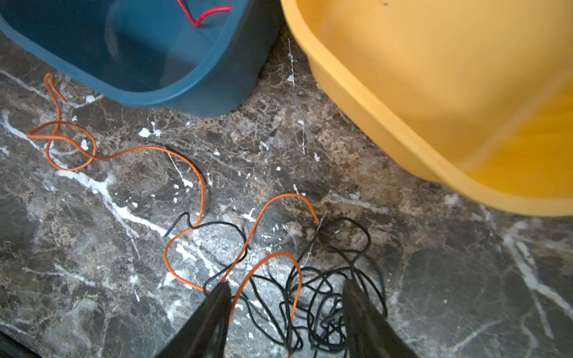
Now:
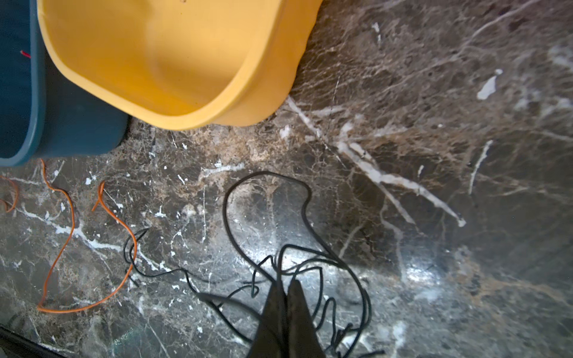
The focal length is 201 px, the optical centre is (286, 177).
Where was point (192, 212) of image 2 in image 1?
[298, 233]
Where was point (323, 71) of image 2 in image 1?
hidden
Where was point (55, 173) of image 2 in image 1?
[90, 99]
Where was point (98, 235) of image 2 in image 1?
[133, 204]
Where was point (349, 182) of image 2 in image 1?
[502, 276]
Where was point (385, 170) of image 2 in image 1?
[544, 280]
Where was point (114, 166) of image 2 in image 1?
[198, 133]
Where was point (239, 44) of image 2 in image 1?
[438, 88]
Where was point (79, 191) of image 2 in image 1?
[123, 138]
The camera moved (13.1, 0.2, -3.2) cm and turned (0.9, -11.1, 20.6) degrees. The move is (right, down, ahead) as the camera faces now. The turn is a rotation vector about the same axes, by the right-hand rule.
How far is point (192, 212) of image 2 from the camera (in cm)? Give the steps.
In image 1: (298, 233)
Lens distortion: small
Corrected for the turn = (298, 233) rotated by (-0.9, 11.1, -20.6) degrees = (358, 223)
Parallax in x = 358 - 192 = 166 px
Pixels from centre = 358 - 286 = 72 px
Depth = (focal length · move right - pixels from centre · move ahead) / parallax = (201 · 13.1 - 72 · (-3.2)) / 166 = (2633.1 - (-230.4)) / 166 = 2863.5 / 166 = 17.2 cm
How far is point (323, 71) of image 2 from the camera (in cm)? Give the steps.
In image 1: hidden, so can't triangulate
Depth ≈ 13.0 cm
